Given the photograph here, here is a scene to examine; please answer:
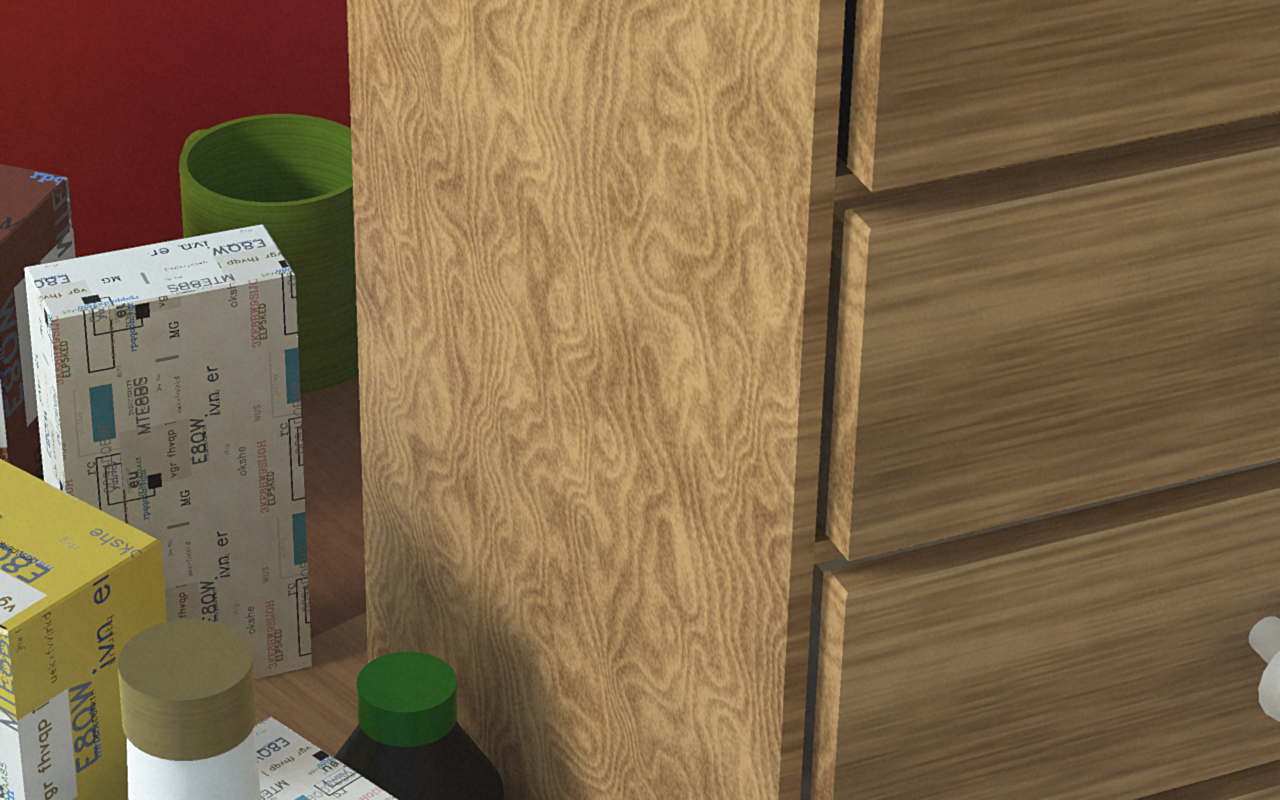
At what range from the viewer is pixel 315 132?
141.7 cm

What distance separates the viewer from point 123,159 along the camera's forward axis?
4.824 feet

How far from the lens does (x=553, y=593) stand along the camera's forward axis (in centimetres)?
96.2

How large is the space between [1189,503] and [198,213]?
639 millimetres

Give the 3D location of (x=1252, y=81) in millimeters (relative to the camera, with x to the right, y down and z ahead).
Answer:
(138, -72, 757)

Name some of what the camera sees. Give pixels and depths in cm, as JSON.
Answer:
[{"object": "box", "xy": [186, 421], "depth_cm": 116.4}]

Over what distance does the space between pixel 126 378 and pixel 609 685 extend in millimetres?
284

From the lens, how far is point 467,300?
3.222ft

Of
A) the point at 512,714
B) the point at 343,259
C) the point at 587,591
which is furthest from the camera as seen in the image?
the point at 343,259

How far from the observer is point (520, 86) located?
0.901 m

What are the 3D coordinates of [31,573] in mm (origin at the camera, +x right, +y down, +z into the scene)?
(-167, 48, 924)

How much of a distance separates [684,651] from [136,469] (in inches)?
13.86

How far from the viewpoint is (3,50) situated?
4.614 ft

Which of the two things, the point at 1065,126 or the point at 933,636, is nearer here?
the point at 1065,126

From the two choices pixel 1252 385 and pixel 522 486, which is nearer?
pixel 1252 385

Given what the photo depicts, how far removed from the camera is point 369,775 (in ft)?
3.305

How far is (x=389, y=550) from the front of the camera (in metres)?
1.116

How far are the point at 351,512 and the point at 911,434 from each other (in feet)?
1.927
